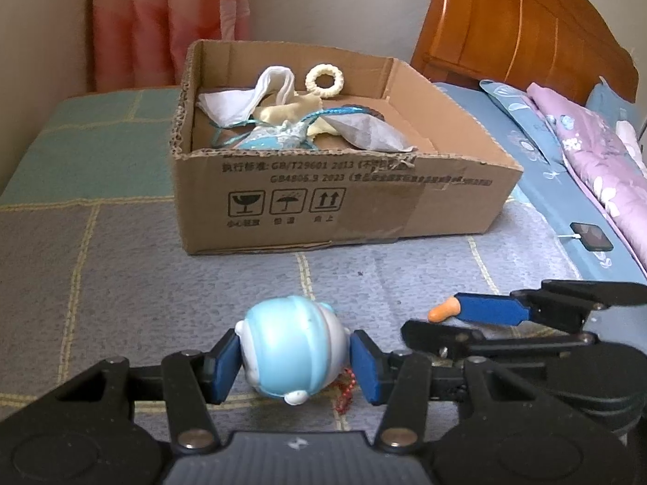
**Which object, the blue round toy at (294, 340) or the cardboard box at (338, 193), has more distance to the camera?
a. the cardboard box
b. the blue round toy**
a.

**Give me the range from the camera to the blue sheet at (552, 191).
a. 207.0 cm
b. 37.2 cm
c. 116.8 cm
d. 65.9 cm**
d.

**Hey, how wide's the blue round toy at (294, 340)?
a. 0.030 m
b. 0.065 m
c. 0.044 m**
c.

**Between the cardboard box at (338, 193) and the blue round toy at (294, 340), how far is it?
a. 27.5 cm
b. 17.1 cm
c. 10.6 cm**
c.

